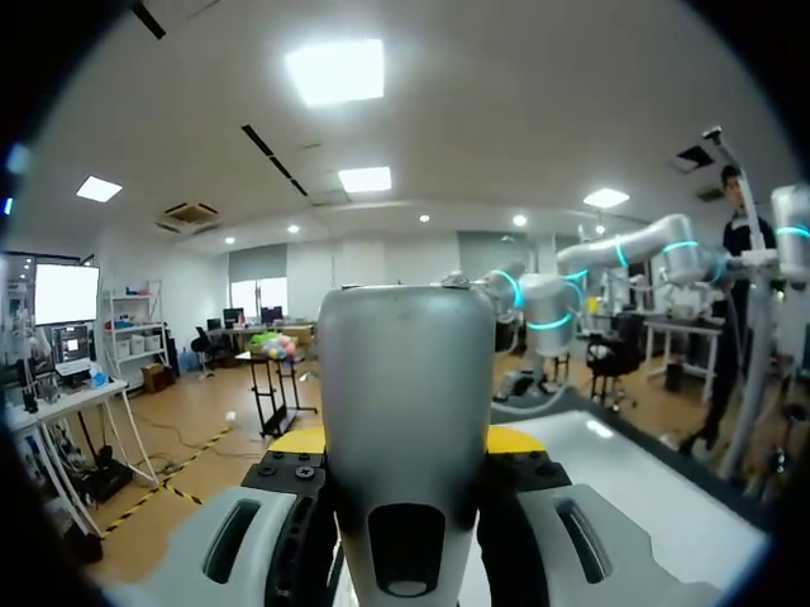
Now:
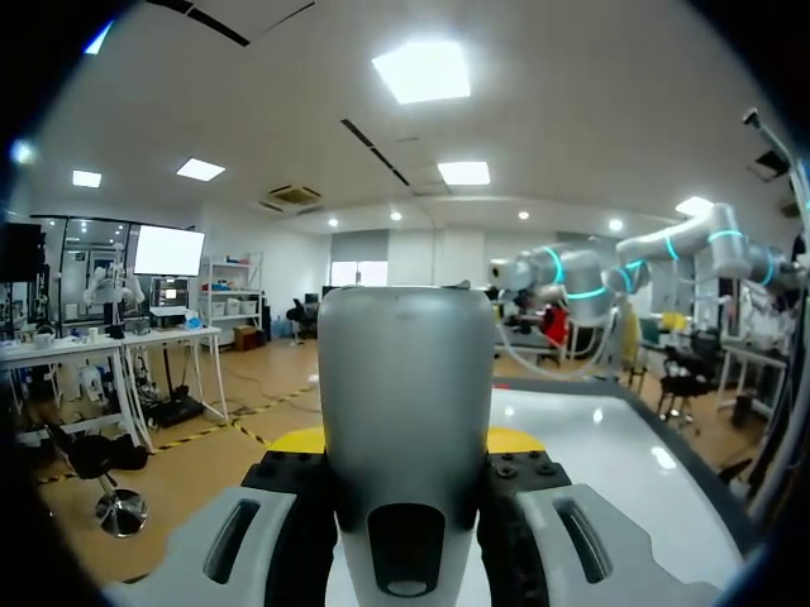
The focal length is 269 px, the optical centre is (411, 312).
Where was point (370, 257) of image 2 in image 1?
[268, 274]
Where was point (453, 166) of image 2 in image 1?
[355, 172]
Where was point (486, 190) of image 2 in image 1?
[386, 195]
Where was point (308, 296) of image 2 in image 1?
[210, 322]
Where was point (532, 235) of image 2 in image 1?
[432, 237]
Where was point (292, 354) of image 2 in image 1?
[204, 389]
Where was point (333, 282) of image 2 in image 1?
[234, 304]
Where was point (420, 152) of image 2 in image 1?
[321, 159]
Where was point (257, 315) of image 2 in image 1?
[163, 350]
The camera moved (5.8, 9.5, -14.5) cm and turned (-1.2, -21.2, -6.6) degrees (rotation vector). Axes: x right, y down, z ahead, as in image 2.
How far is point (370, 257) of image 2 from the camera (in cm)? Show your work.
Match in image 1: (268, 274)
Lens distortion: too large to triangulate
Estimated depth ≈ 551.6 cm
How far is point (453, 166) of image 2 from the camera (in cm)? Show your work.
Match in image 1: (355, 172)
Lens distortion: too large to triangulate
Estimated depth ≈ 287.2 cm
